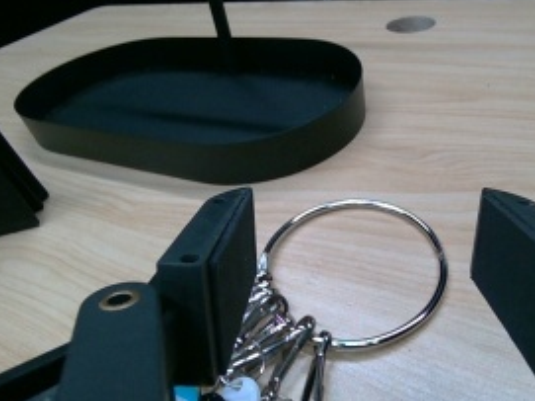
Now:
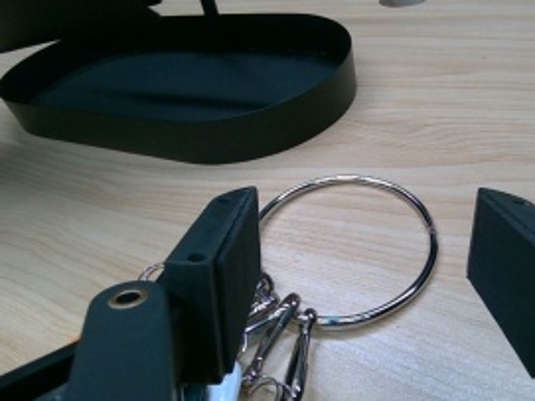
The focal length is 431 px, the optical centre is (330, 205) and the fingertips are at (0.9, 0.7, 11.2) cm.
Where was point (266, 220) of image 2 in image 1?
[280, 242]
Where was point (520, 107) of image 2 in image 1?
[524, 136]
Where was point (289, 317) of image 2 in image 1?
[304, 339]
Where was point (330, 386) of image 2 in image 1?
out of view
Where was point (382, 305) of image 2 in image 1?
[394, 328]
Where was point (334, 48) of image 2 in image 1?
[345, 73]
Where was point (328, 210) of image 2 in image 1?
[340, 234]
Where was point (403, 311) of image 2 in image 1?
[415, 335]
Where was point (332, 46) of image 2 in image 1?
[342, 71]
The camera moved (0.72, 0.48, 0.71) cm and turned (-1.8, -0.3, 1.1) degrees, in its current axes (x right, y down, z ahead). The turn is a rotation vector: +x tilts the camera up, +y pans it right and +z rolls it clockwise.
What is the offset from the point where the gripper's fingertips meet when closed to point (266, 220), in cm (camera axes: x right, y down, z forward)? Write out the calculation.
In image 1: (280, 242)
Lens distortion: small
With the camera's turn undone = (280, 242) rotated by (1.8, 0.3, -1.1) degrees = (283, 229)
Shift in x = 283 - 266 = 17 px
Pixels from centre = 283 - 330 = -47 px
Depth = (focal length · move right - pixels from centre · move ahead) / shift = (431 · 0.72 - (-47) · 0.71) / 17 = (310.32 - (-33.37)) / 17 = 343.69 / 17 = 20.2 cm
Right of the camera = (x - centre x) · depth / focal length = (266 - 330) · 20.2 / 431 = -3.0 cm
Down from the camera = (y - centre y) · depth / focal length = (220 - 205) · 20.2 / 431 = 0.7 cm
From the fingertips = (right, down, depth) - fingertips = (-3.0, 0.7, 20.2) - (0.9, 0.7, 11.2) = (-3.9, 0.0, 9.0) cm
Between the fingers? no
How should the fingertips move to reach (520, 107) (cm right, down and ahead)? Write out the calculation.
In image 1: (524, 136)
Lens distortion: small
With the camera's turn undone = (524, 136) rotated by (1.8, 0.3, -1.1) degrees = (526, 118)
Shift in y = 118 - 107 = 11 px
Pixels from centre = 118 - 205 = -87 px
Depth = (focal length · move down - pixels from centre · move ahead) / shift = (431 · 0.48 - (-87) · 0.71) / 11 = (206.88 - (-61.77)) / 11 = 268.65 / 11 = 24.4 cm
Right of the camera = (x - centre x) · depth / focal length = (520 - 330) · 24.4 / 431 = 10.8 cm
Down from the camera = (y - centre y) · depth / focal length = (107 - 205) · 24.4 / 431 = -5.5 cm
From the fingertips = (right, down, depth) - fingertips = (10.8, -5.5, 24.4) - (0.9, 0.7, 11.2) = (9.9, -6.2, 13.2) cm
Between the fingers? no
